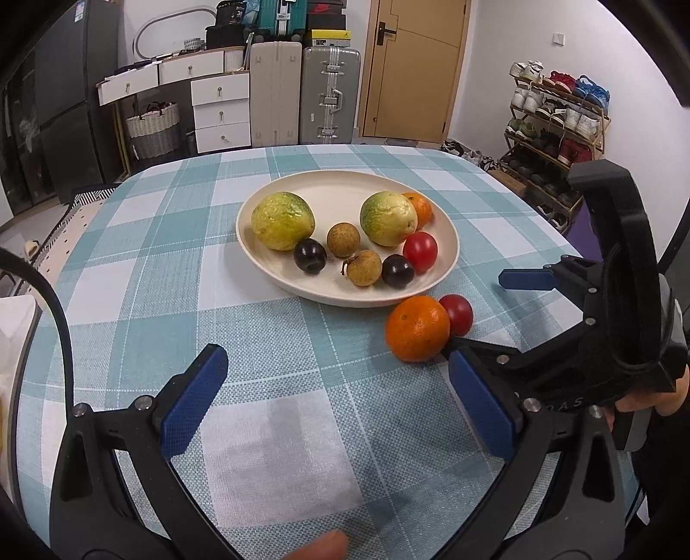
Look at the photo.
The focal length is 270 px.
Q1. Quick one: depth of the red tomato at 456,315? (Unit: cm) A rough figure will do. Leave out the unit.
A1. 18

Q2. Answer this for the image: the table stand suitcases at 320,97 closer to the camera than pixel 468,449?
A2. No.

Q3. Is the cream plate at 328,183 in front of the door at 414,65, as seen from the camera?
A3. Yes.

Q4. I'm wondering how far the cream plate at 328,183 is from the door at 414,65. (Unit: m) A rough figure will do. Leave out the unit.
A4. 2.39

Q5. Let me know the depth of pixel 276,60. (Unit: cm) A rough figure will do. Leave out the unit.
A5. 122

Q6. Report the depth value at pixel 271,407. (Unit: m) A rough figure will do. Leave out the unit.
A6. 0.15

